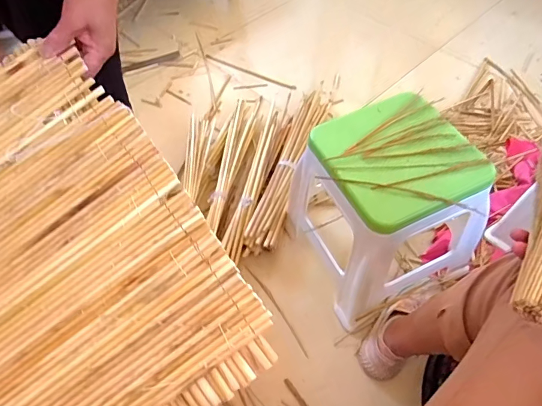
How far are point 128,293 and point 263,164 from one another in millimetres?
662

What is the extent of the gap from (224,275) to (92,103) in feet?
0.844

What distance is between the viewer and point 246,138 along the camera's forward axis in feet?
3.674

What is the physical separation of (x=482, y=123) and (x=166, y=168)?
99.7cm

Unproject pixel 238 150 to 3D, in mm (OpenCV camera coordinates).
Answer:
(-88, -142, 1095)

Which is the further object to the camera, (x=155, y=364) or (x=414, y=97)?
(x=414, y=97)

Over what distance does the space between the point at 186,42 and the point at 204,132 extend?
1.776 ft

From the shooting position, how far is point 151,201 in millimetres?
448

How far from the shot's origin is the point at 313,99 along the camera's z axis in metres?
1.122

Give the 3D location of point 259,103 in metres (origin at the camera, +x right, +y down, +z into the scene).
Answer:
(-0.033, -0.299, 1.212)

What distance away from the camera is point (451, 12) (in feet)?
5.134

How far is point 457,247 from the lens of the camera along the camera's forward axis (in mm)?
789

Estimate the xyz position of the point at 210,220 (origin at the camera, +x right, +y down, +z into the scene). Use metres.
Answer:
(-0.144, 0.040, 0.961)

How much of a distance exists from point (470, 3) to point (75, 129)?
5.075 feet

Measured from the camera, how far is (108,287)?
442 millimetres

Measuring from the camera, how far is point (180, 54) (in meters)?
1.391

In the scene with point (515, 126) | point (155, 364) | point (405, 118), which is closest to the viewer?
point (155, 364)

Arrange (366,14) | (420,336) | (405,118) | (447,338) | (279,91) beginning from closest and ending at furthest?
1. (447,338)
2. (420,336)
3. (405,118)
4. (279,91)
5. (366,14)

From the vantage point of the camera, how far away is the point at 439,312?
565 mm

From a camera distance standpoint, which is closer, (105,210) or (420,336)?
(105,210)

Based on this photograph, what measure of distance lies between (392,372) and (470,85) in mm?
898

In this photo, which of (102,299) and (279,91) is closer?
(102,299)

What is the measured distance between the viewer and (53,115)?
1.559ft
